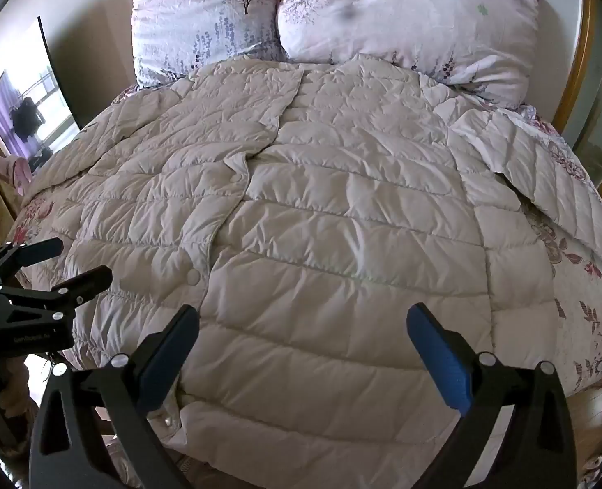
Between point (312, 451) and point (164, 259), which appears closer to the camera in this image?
point (312, 451)

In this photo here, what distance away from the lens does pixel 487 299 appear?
12.4 cm

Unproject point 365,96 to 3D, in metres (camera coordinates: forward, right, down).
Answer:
(0.285, 0.086, -0.196)

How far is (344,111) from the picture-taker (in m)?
0.26

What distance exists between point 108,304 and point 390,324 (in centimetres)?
18.7

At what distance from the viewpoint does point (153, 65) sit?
16.24 inches

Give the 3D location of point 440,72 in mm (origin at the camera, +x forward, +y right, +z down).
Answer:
(328, 255, -311)

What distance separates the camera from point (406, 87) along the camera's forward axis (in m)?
0.31

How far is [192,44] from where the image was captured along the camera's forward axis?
378 mm

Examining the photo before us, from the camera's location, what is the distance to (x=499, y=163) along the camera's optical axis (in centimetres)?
18.8

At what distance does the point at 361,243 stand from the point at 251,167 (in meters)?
0.11

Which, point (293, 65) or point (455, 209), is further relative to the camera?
point (293, 65)

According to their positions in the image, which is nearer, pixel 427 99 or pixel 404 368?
pixel 404 368

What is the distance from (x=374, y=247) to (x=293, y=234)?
50 mm

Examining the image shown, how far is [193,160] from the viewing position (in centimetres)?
20.8

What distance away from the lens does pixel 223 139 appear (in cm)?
22.7

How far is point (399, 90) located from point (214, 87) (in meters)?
0.29
